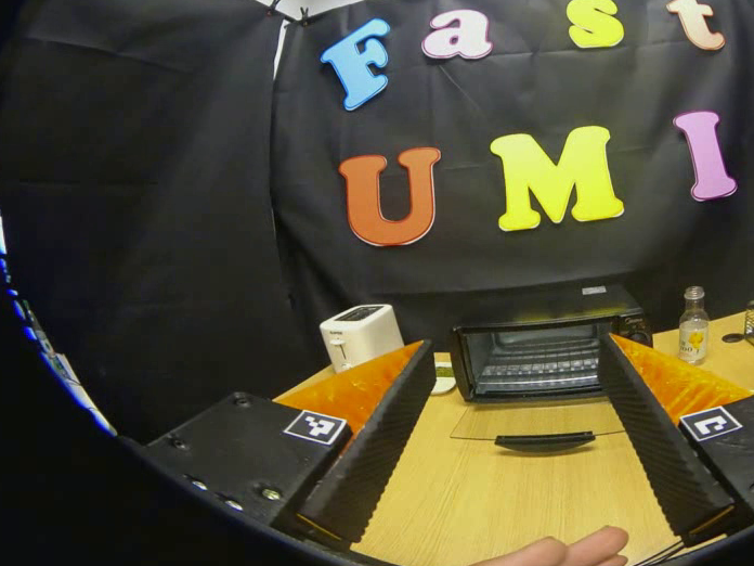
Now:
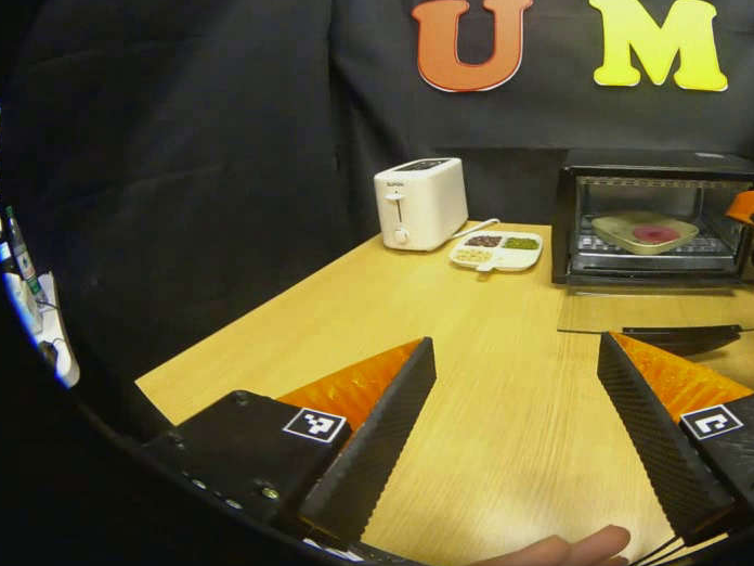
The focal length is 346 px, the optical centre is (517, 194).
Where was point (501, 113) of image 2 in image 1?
[423, 262]
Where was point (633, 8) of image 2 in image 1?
[530, 149]
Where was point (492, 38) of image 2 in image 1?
[408, 194]
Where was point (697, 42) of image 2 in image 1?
[591, 173]
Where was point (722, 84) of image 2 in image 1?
[618, 209]
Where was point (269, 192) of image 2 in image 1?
[238, 327]
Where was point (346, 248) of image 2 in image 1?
[309, 373]
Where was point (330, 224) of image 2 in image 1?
[293, 352]
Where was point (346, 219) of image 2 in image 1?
[305, 349]
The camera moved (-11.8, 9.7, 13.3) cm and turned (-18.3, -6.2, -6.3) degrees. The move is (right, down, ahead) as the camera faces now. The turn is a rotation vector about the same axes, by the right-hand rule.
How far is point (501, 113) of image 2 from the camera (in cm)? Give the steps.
In image 1: (423, 262)
Lens distortion: too large to triangulate
Depth by eye ≈ 76.5 cm
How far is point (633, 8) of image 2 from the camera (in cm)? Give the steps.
In image 1: (530, 149)
Lens distortion: too large to triangulate
Depth by eye ≈ 67.1 cm
